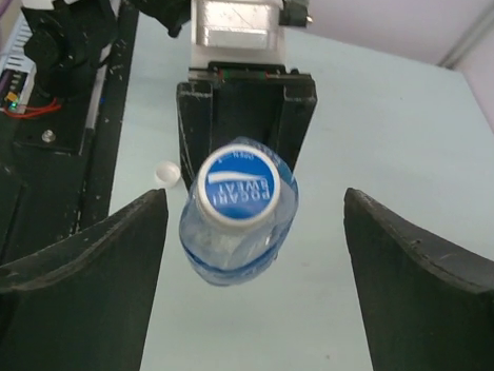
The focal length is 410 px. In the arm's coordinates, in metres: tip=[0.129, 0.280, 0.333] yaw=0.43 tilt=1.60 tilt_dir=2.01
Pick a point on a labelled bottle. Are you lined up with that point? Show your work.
Labelled bottle: at (242, 203)
Where the gripper would land if it went straight down: (254, 197)
Gap right in the picture ≈ -0.005 m
Gap up in the picture ≈ -0.006 m
Picture right, in the arm's axes = (cos(yaw), sin(yaw)) = (cos(0.43), sin(0.43)) = (0.909, 0.417)
Picture up, in the arm's axes = (-sin(yaw), cos(yaw)) = (-0.417, 0.909)
Move = gap right * picture right + gap up * picture up = -0.005 * (0.909, 0.417) + (-0.006) * (-0.417, 0.909) = (-0.002, -0.008) m
New position = tip + move = (0.129, 0.280) + (-0.002, -0.008) = (0.127, 0.272) m
Length of the move = sqrt((-0.002)^2 + (-0.008)^2) = 0.008 m
Lined up (within 0.02 m)? 0.008 < 0.02, so yes
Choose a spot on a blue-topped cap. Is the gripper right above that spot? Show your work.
Blue-topped cap: at (237, 182)
Where the gripper would land if it went straight down: (254, 197)
Gap right in the picture ≈ -0.009 m
Gap up in the picture ≈ 0.001 m
Picture right, in the arm's axes = (cos(yaw), sin(yaw)) = (cos(0.43), sin(0.43)) = (0.909, 0.417)
Picture up, in the arm's axes = (-sin(yaw), cos(yaw)) = (-0.417, 0.909)
Move = gap right * picture right + gap up * picture up = -0.009 * (0.909, 0.417) + 0.001 * (-0.417, 0.909) = (-0.009, -0.003) m
New position = tip + move = (0.129, 0.280) + (-0.009, -0.003) = (0.120, 0.277) m
Length of the move = sqrt((-0.009)^2 + (-0.003)^2) = 0.009 m
Lined up (within 0.02 m)? 0.009 < 0.02, so yes
